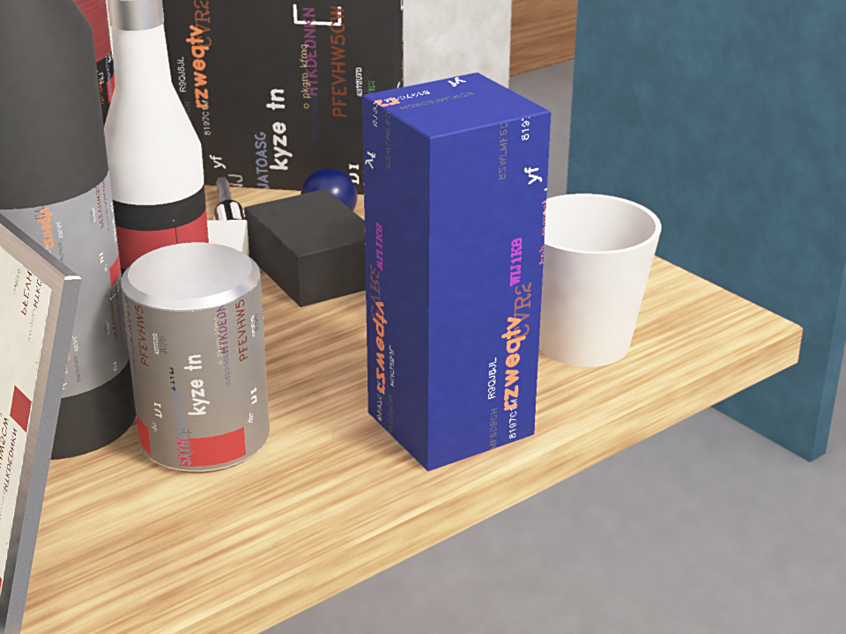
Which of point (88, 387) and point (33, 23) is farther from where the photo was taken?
point (88, 387)

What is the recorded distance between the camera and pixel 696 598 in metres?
1.938

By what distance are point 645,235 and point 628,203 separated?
25mm

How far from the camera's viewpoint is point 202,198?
82.7 centimetres

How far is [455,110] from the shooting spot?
2.305ft

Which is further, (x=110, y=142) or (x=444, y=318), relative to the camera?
(x=110, y=142)

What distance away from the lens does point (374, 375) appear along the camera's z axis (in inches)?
31.39

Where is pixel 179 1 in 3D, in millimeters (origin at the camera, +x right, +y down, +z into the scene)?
(-182, -236, 1035)

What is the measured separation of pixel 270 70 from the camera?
1052 mm

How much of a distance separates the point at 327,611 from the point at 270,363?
3.637ft

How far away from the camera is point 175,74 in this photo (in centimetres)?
106.4

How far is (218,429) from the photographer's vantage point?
2.464ft

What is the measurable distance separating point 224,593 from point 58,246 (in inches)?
7.85

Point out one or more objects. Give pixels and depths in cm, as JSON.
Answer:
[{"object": "cup", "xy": [594, 282], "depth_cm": 82.7}]

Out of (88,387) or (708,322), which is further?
(708,322)

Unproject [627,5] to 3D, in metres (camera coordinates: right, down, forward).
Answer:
(0.330, -0.502, 2.228)

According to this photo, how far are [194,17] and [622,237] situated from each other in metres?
0.379

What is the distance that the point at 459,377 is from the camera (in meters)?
0.749
